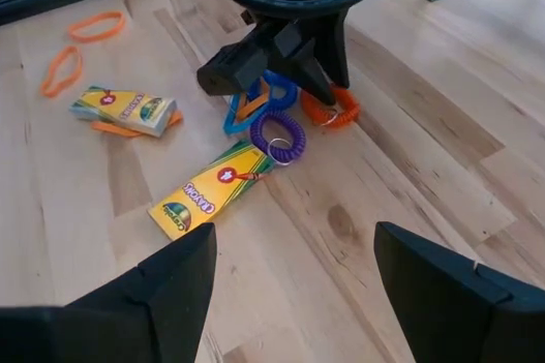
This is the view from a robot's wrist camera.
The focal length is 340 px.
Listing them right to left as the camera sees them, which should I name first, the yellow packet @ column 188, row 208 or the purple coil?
the purple coil
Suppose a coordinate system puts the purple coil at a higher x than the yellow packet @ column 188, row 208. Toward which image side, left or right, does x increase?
right
